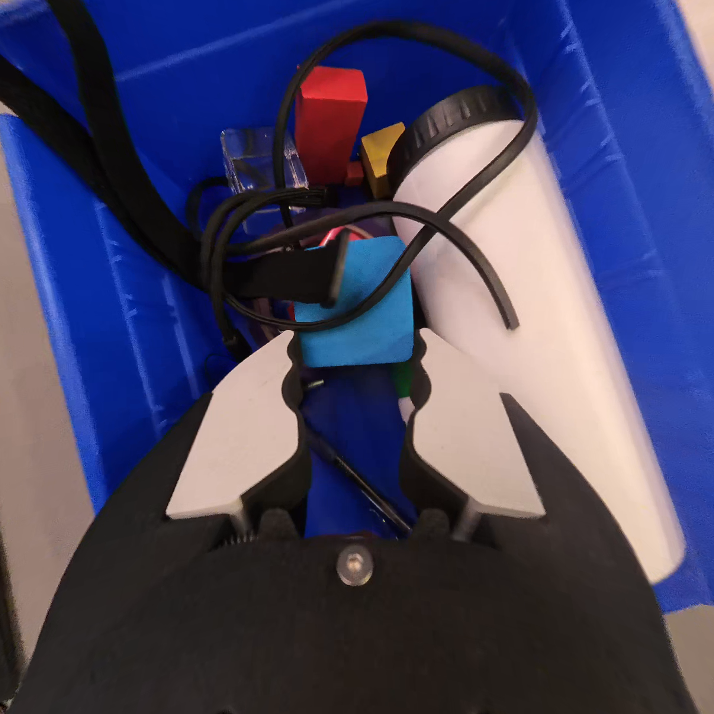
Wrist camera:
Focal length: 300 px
How far away does the spot at pixel x=432, y=198 sit from the point where this was shot? Answer in a sentence.
The z-distance from the camera to the spot at pixel x=432, y=198 is 126 millimeters.
Find the real distance, not the image one, between the spot at pixel x=218, y=305 and the spot at pixel x=463, y=17. Answer in a sentence.
The 3D distance between the spot at pixel x=218, y=305 and the spot at pixel x=463, y=17 comes to 172 millimeters.
Nearer to camera: the spot at pixel x=219, y=43, or the spot at pixel x=51, y=362? Answer in a sentence.
In this photo, of the spot at pixel x=219, y=43 and the spot at pixel x=51, y=362, the one closer to the camera is the spot at pixel x=219, y=43.
Which of these two is further from the camera: the spot at pixel x=32, y=520, the spot at pixel x=218, y=305? Answer in a sentence.
Out of the spot at pixel x=32, y=520 and the spot at pixel x=218, y=305, the one further from the camera is the spot at pixel x=32, y=520.
Give an estimate of the distance between the spot at pixel x=432, y=198 and the spot at pixel x=334, y=65. Answer in a sentence.
Measured point to point, the spot at pixel x=432, y=198 and the spot at pixel x=334, y=65 are 81 millimeters apart.
What's the depth to the spot at pixel x=463, y=17? Answer in a sentence.
The spot at pixel x=463, y=17 has a depth from the camera of 137 millimeters.
